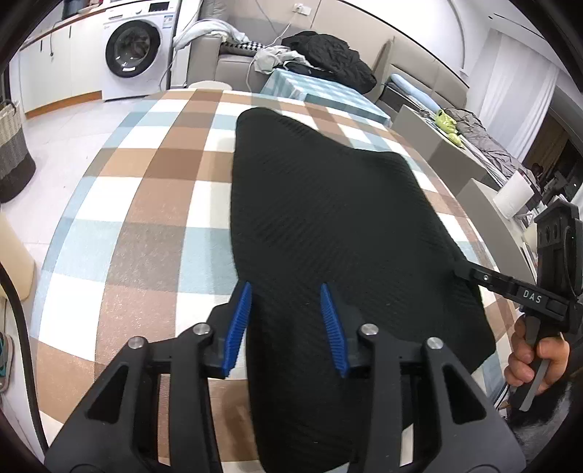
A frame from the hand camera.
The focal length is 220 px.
Prompt: distance from camera to the checked tablecloth at (146, 218) in cm? Return JSON.
Response: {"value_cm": 19.7}

Prompt: Please report the distance between the lens and the surface at (353, 79). Use cm. Return JSON.
Response: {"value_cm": 154.7}

